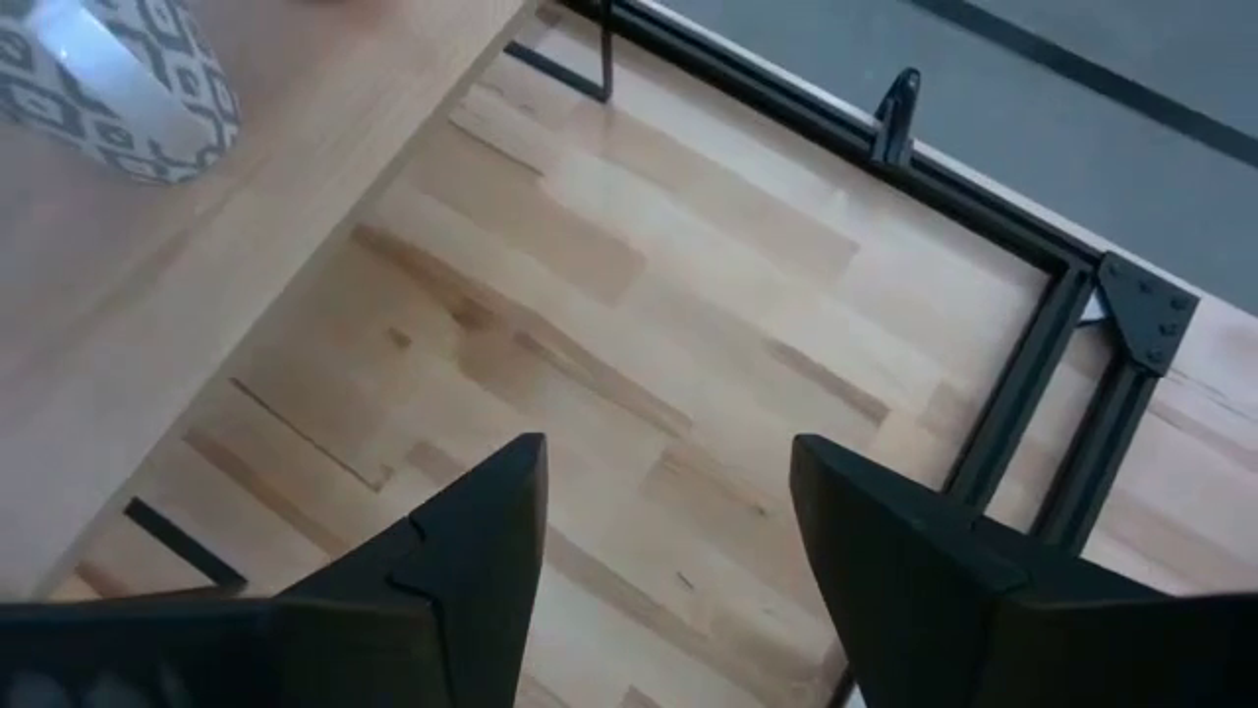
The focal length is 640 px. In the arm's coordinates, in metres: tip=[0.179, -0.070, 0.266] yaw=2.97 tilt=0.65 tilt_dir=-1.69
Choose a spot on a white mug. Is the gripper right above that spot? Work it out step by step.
White mug: pixel (111, 71)
Going straight down, the gripper lands at: (665, 523)
Offset right in the picture ≈ -0.172 m
Offset up in the picture ≈ 0.124 m
Picture right, in the arm's axes = (cos(yaw), sin(yaw)) = (cos(2.97), sin(2.97)) = (-0.985, 0.171)
Picture up, in the arm's axes = (-sin(yaw), cos(yaw)) = (-0.171, -0.985)
Move = offset right × picture right + offset up × picture up = -0.172 × (-0.985, 0.171) + 0.124 × (-0.171, -0.985) = (0.148, -0.152) m
Target = tip + move = (0.179, -0.070) + (0.148, -0.152) = (0.327, -0.222) m
Length of the move = √(0.148² + (-0.152)²) = 0.212 m
Lined up (within 0.02 m)? 0.212 ≥ 0.02, so no
